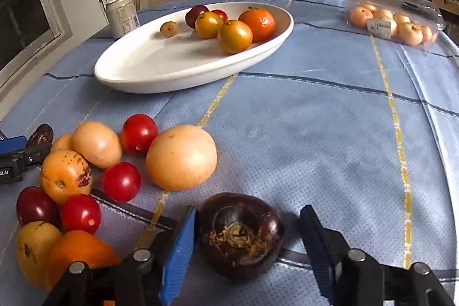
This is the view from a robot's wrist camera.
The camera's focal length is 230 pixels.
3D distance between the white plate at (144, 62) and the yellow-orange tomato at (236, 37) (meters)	0.137
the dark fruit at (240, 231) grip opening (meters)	0.043
